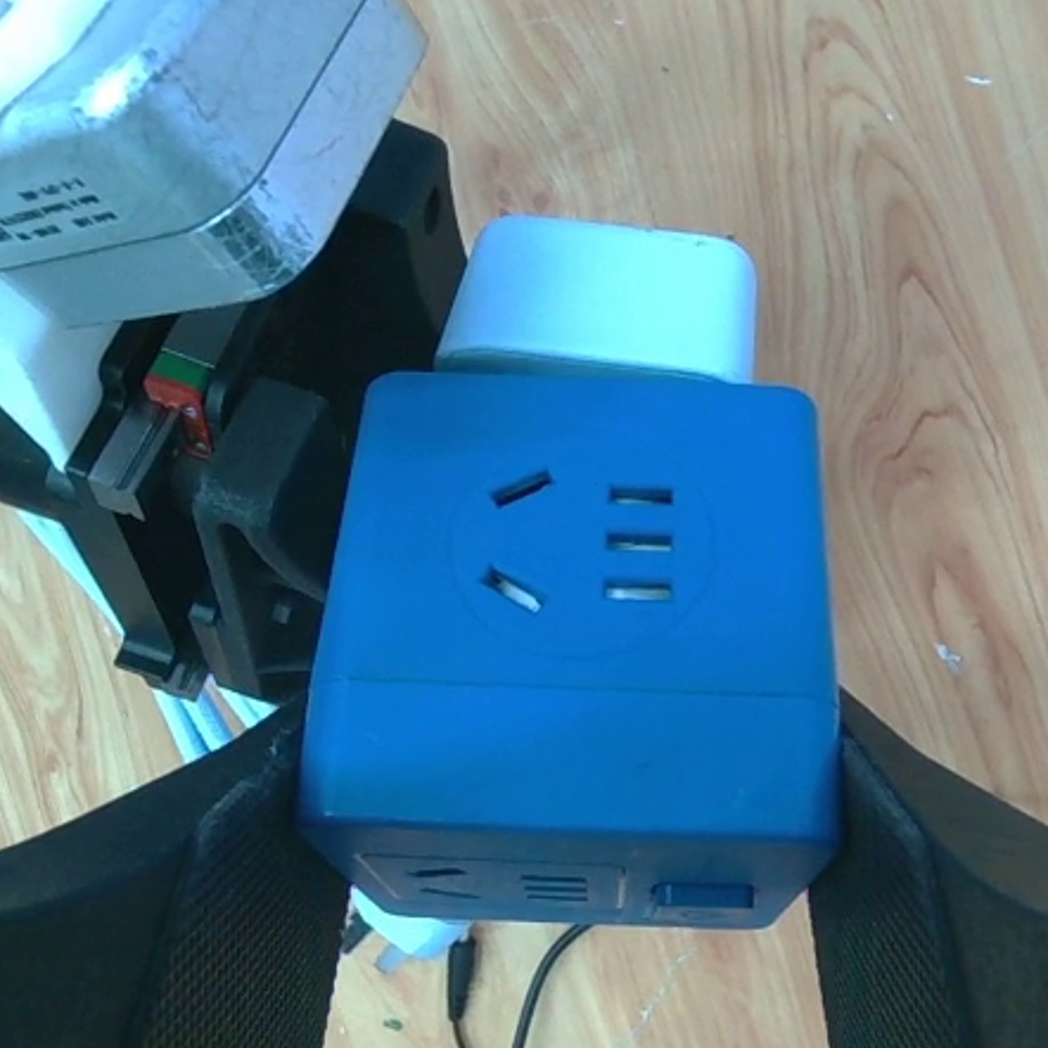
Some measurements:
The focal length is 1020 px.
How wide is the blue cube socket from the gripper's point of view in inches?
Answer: 2.2 inches
